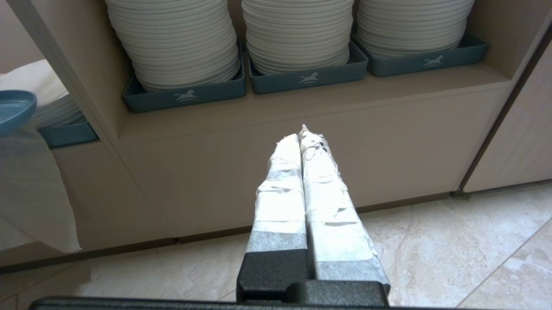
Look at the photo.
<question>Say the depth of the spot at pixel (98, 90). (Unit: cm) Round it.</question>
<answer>It's about 49 cm away.</answer>
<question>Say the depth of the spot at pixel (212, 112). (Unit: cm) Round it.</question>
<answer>It's about 57 cm away.</answer>
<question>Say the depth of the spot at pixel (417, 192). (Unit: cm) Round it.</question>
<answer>It's about 77 cm away.</answer>
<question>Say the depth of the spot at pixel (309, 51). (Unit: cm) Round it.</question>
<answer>It's about 56 cm away.</answer>
